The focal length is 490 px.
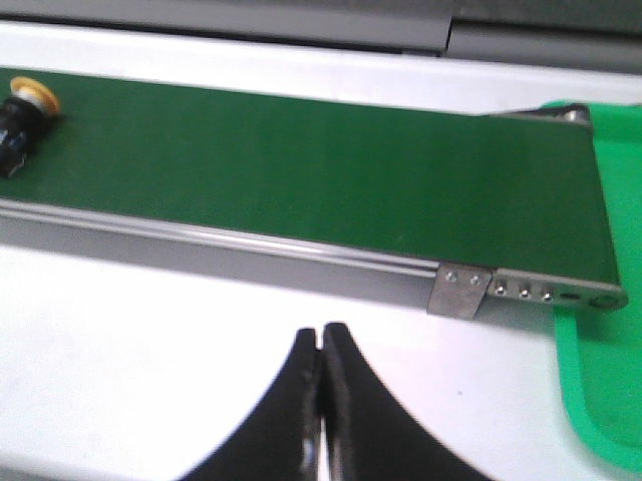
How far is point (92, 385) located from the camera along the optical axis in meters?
0.345

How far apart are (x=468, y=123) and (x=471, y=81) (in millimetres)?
169

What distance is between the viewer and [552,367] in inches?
13.72

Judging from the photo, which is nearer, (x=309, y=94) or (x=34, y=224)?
(x=34, y=224)

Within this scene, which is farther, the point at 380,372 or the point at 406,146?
the point at 406,146

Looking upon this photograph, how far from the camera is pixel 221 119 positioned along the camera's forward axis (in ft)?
1.321

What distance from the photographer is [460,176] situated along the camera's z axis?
0.362 metres

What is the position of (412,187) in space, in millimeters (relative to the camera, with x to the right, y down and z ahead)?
(68, -30, 356)

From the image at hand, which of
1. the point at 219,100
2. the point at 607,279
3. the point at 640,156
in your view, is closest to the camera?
the point at 607,279

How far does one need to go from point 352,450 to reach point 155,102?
0.400 meters

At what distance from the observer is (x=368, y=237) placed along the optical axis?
331 millimetres

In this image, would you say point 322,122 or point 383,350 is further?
point 322,122

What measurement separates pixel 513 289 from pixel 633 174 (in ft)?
0.712

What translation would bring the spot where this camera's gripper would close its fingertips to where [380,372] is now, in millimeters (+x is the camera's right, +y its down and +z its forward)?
(41, 69, 231)

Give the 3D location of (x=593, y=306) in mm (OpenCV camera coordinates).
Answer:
(176, 49, 319)

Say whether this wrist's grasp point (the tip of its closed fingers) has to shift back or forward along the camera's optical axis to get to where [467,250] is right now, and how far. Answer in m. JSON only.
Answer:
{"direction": "forward", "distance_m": 0.207}

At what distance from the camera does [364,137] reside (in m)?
0.387

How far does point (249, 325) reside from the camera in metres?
0.373

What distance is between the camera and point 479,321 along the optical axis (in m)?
0.370

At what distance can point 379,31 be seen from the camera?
0.554 meters

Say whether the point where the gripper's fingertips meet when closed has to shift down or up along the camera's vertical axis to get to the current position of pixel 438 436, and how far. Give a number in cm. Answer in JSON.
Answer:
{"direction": "down", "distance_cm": 10.2}

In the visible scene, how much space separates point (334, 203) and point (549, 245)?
14.4cm

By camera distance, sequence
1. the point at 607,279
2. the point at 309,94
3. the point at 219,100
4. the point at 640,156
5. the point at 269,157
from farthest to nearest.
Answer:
the point at 309,94 > the point at 640,156 > the point at 219,100 > the point at 269,157 > the point at 607,279

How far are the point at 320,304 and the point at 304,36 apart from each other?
1.119 ft

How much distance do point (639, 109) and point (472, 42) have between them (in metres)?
0.183

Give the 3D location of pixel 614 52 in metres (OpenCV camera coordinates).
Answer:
(0.315, -0.187, 0.529)

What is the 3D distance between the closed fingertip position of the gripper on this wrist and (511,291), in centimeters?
23.9
